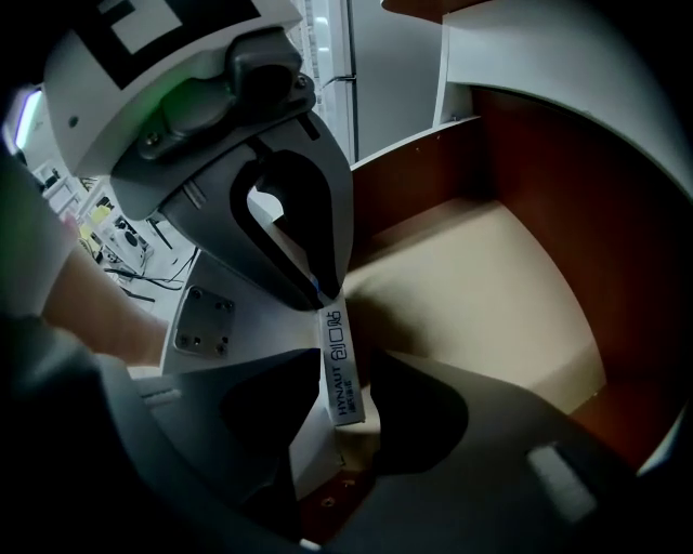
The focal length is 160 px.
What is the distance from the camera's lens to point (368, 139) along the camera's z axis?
43.4cm

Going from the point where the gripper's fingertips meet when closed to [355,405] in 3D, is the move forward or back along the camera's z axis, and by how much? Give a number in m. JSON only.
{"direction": "back", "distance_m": 0.036}

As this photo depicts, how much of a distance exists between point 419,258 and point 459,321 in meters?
0.086

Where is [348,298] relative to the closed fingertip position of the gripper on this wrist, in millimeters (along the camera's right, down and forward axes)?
(10, -15, 109)

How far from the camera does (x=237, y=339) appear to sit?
0.097 m

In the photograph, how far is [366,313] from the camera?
19.0cm

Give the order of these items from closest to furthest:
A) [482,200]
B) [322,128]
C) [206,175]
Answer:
1. [206,175]
2. [322,128]
3. [482,200]

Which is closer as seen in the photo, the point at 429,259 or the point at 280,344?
the point at 280,344

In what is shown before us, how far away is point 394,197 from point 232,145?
0.178 m

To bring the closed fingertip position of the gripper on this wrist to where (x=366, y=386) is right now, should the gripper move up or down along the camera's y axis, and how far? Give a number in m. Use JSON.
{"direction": "down", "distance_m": 0.069}

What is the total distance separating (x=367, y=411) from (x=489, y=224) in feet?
0.818

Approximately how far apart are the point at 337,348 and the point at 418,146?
0.669 ft

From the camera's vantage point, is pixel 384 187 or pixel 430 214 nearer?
pixel 384 187

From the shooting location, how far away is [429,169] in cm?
16.2

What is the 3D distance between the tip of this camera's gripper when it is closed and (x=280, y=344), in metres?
0.058

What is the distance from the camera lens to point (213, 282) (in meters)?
0.096

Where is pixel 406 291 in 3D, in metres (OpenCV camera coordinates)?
(0.068, 0.024, 0.176)

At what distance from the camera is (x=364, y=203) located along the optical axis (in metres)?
0.196

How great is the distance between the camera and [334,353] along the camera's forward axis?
9.8cm

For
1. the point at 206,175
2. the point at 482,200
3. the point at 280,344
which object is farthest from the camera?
the point at 482,200

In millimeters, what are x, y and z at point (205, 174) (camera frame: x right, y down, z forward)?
(-77, -52, 65)

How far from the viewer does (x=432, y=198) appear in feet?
0.643

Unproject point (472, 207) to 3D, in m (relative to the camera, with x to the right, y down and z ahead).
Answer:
(0.167, -0.083, 0.176)

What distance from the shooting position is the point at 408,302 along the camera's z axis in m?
0.169

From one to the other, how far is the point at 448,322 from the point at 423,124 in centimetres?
60.0
